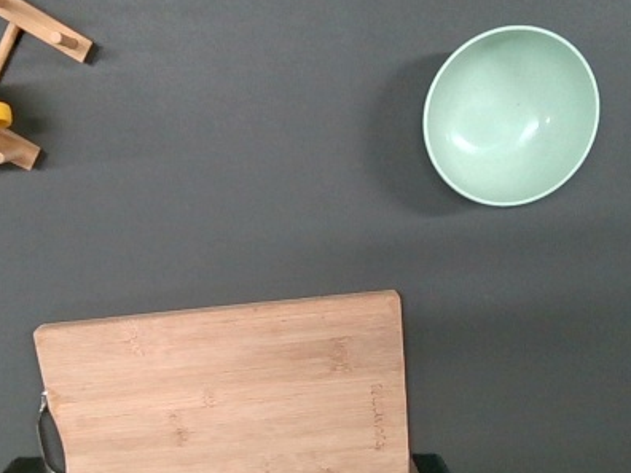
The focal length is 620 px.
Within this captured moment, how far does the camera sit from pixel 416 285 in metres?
0.565

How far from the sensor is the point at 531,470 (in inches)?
24.06

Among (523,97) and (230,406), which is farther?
(230,406)

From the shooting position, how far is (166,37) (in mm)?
506

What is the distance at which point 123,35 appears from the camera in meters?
0.503

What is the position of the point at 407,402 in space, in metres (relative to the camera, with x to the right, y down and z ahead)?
(0.086, 0.157, 0.586)

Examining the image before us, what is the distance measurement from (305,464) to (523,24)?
0.433 meters

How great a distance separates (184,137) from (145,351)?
0.193m

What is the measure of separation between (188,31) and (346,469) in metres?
0.420

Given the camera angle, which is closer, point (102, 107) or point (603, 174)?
point (102, 107)

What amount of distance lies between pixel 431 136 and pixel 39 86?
0.326 metres

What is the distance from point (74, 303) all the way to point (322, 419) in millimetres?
253

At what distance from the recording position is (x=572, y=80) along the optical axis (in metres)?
0.496

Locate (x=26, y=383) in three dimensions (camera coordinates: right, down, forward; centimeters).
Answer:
(-27.3, 13.8, 55.7)

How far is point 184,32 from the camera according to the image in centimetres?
50.6

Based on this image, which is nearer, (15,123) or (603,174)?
(15,123)

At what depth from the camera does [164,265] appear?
0.544m

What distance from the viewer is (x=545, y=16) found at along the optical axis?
525 mm

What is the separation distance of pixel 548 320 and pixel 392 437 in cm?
18.0

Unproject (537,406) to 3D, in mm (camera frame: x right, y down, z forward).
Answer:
(211, 163, 597)

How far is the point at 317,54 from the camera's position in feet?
1.699
